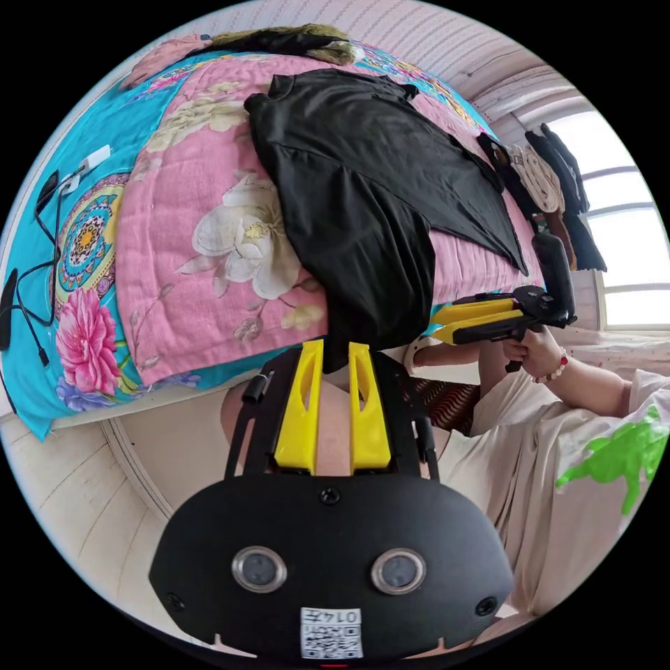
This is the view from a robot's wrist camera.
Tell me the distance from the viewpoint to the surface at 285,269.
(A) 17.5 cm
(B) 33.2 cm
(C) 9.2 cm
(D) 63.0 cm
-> (A)
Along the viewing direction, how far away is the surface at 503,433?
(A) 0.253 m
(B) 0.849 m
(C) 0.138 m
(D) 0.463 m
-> (A)
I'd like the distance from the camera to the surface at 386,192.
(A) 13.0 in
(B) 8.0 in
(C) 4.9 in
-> (B)
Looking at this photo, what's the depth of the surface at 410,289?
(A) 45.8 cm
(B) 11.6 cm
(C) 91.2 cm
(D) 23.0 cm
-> (D)
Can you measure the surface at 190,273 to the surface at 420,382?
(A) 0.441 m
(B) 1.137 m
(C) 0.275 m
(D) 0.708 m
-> (D)
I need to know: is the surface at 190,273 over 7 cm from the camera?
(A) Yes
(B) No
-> (A)
